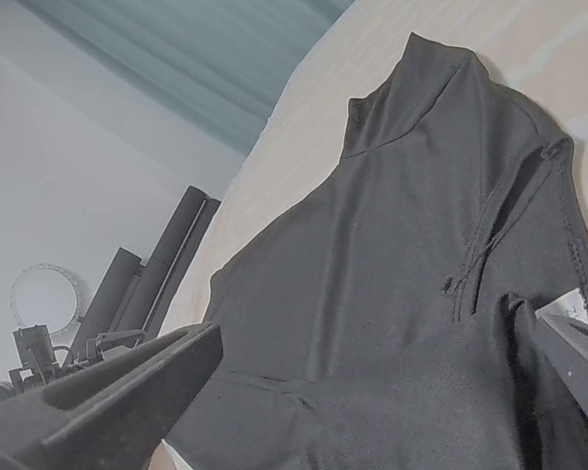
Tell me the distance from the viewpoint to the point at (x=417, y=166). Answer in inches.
Roughly 9.8 in
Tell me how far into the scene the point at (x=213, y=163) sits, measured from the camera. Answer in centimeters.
Roughly 269.7 cm
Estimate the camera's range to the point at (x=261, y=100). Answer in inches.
Roughly 87.4 in
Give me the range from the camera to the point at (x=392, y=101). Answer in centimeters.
Roughly 32.7 cm
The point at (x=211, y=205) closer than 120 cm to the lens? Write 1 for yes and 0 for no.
0
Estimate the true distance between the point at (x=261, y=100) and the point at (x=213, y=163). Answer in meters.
Roughly 0.709 m
